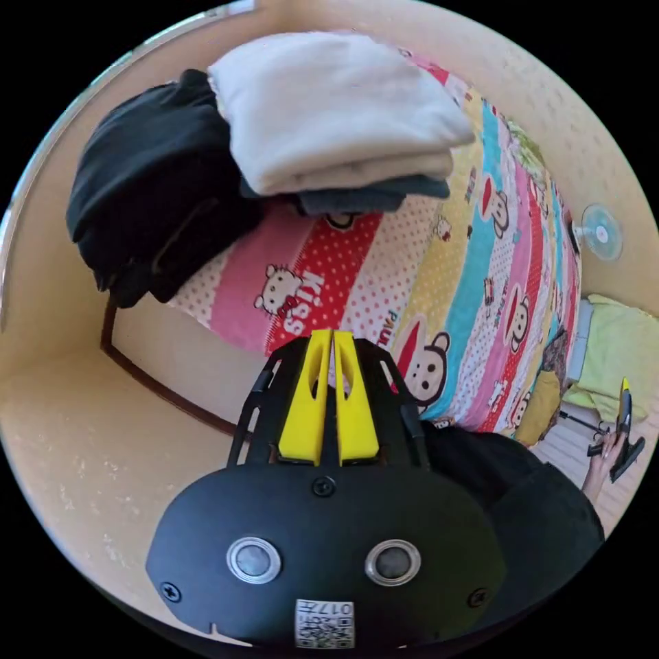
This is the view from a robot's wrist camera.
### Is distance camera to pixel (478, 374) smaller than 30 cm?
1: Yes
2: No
2

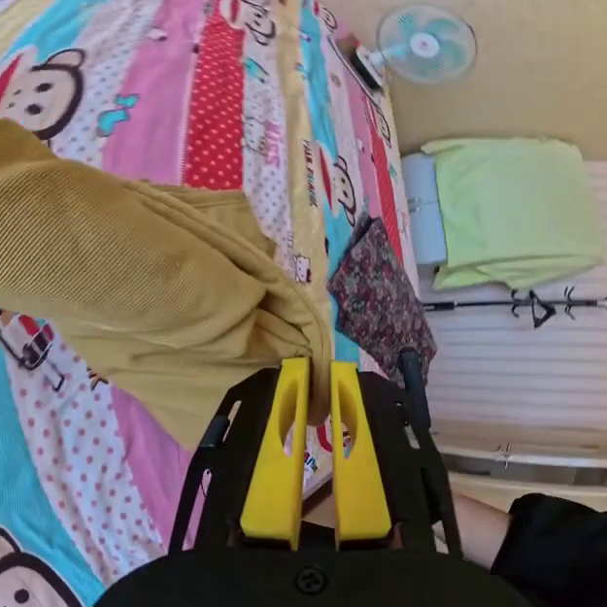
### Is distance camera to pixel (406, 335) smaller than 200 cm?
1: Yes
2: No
1

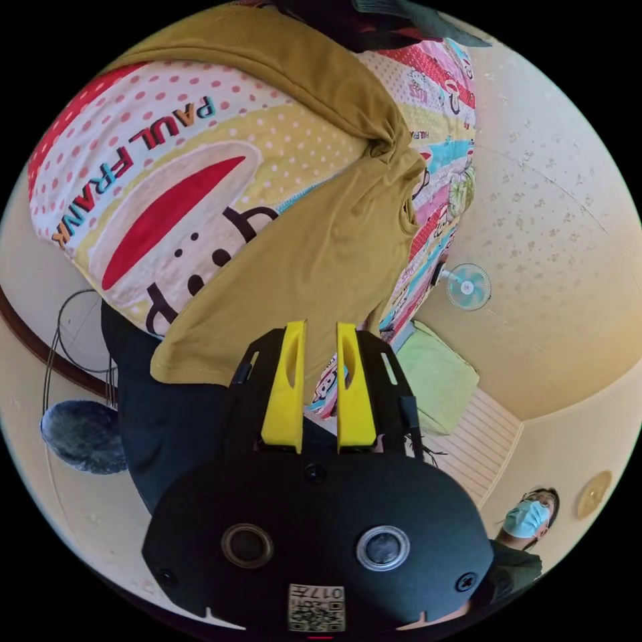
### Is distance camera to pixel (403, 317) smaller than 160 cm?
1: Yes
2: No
1

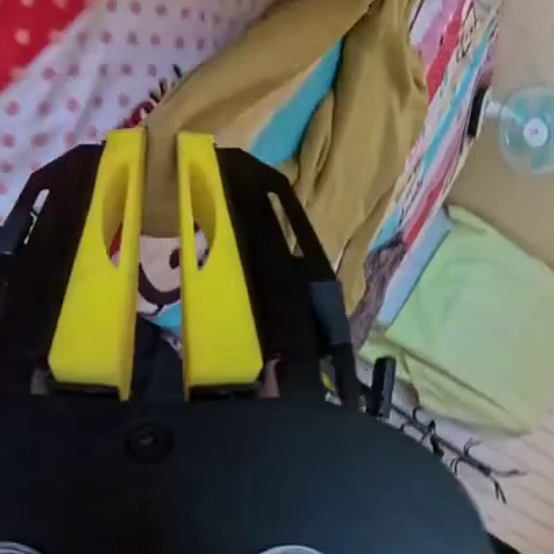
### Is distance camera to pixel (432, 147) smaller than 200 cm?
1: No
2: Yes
2

